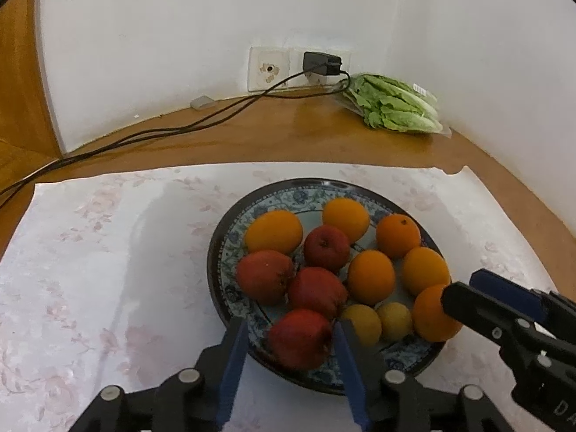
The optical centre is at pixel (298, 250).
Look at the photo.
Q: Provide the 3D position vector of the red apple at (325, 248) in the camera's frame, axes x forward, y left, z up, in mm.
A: (165, -23, 5)
